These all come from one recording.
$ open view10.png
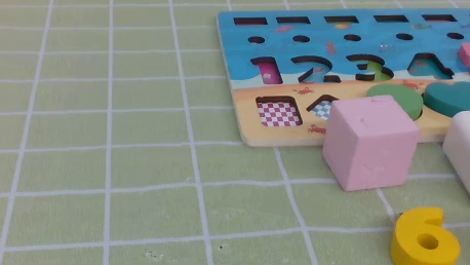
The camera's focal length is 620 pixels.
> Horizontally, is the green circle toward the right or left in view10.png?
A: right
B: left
A
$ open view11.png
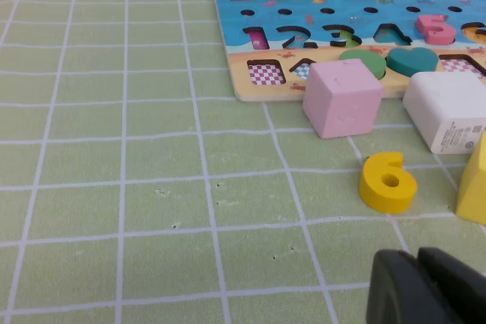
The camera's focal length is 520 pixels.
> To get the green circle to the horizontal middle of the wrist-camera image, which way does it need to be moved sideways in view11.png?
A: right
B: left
B
